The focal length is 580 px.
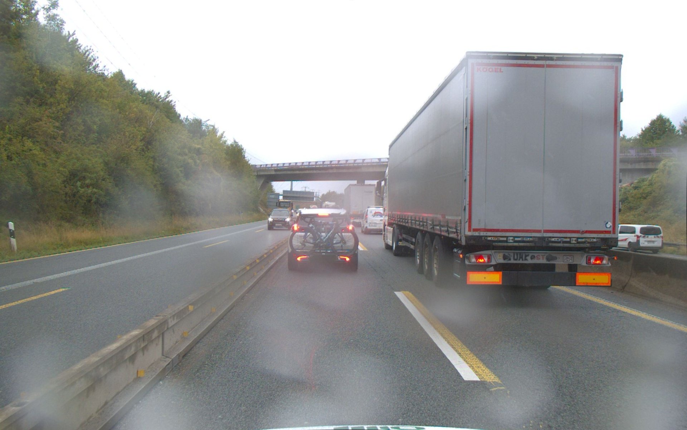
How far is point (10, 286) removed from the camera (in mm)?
11141

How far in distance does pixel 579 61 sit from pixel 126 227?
81.0ft

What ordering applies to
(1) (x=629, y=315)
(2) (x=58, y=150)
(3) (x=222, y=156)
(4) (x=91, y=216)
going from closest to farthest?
(1) (x=629, y=315) < (2) (x=58, y=150) < (4) (x=91, y=216) < (3) (x=222, y=156)

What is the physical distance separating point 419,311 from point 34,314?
220 inches

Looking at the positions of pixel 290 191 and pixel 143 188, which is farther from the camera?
pixel 143 188

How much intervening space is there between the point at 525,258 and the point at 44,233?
1983 centimetres

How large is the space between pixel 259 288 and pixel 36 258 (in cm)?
955

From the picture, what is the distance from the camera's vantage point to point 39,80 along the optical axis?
3567 centimetres

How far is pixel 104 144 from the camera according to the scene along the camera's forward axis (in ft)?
132

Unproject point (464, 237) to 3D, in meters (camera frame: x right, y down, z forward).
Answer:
(1.84, 0.40, 9.21)

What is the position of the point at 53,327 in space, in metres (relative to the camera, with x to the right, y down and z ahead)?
(-3.75, 1.40, 7.34)

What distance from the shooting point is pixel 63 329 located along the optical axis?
7260 mm

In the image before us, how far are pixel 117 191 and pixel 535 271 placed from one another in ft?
85.9

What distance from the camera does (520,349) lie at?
653cm

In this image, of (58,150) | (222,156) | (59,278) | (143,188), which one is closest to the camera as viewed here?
(59,278)

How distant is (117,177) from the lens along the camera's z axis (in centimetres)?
3605

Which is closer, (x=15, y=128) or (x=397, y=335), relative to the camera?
(x=397, y=335)

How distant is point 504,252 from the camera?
13610 mm

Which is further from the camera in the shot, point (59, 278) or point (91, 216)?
point (91, 216)

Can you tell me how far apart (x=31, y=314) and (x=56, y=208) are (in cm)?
2143

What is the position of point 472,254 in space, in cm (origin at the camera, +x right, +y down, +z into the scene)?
(197, 66, 922)

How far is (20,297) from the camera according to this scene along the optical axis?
9.94m

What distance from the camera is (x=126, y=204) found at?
35615mm
